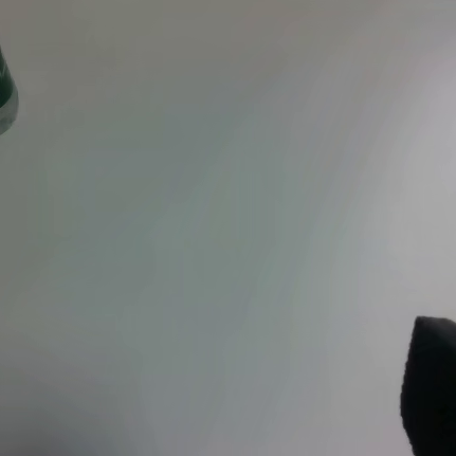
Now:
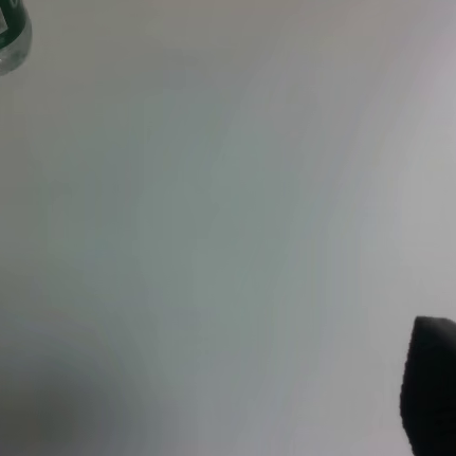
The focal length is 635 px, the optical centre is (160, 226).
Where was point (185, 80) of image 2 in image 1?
[163, 141]
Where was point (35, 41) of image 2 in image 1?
[21, 108]
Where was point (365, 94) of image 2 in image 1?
[332, 150]
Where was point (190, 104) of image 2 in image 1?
[169, 162]
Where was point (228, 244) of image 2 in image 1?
[207, 293]
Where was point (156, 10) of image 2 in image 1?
[134, 77]
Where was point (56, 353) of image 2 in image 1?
[41, 403]
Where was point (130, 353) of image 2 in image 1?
[114, 401]
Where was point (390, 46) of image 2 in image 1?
[354, 106]
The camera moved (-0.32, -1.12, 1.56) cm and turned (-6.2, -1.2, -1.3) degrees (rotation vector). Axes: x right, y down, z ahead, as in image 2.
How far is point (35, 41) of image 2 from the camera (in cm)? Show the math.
Match in image 1: (21, 108)
Lens distortion: small
With the camera's turn undone = (21, 108) rotated by (6.2, 1.2, 1.3) degrees = (35, 33)
Disparity in y = 33 - 41 = -8 px, too small to triangulate
Estimated depth ≈ 44.8 cm
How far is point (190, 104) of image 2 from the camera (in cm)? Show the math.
Match in image 1: (169, 162)
Lens distortion: small
With the camera's turn undone = (169, 162) rotated by (6.2, 1.2, 1.3) degrees = (185, 92)
Disparity in y = 92 - 104 = -12 px
Pixels from centre = 92 - 226 = -134 px
Depth = (focal length × move down - pixels from centre × move ahead) / disparity = (635 × (-1.12) - (-134) × 1.56) / (-12) = (-711.2 - (-209.04)) / (-12) = -502.16 / (-12) = 41.8 cm
